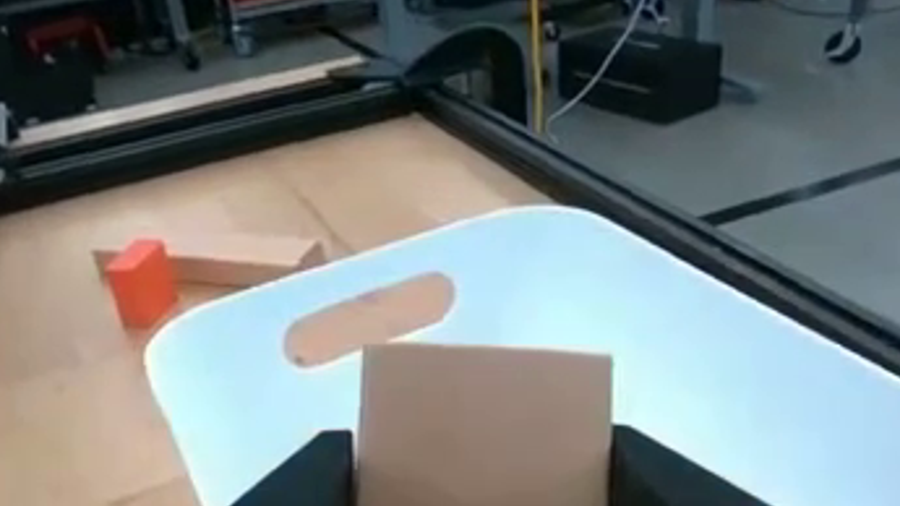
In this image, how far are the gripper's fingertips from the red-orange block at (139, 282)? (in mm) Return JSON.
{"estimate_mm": 292}
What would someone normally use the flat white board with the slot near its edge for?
It looks like a cutting board, which is normally used as a surface for chopping food.
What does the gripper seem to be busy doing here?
It seems to be picking up or placing a block it holds over the board.
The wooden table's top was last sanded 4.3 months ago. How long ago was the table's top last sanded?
4.3 months ago
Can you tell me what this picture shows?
A gripper holds a tan block above a white board on a wooden table, with a red-orange block and a long wooden piece lying nearby and a workshop-like floor behind.
